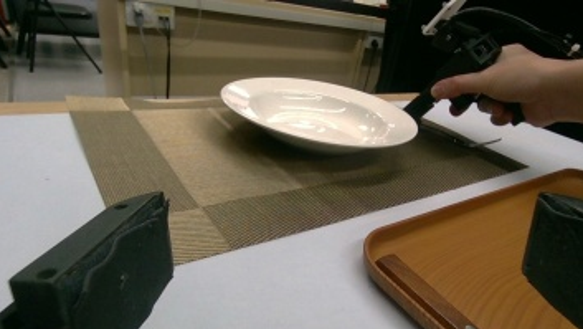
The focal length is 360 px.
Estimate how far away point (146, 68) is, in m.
1.417
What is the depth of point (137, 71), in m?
1.410
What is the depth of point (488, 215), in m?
0.309
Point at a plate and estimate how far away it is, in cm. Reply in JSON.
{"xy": [324, 118], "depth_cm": 44.3}
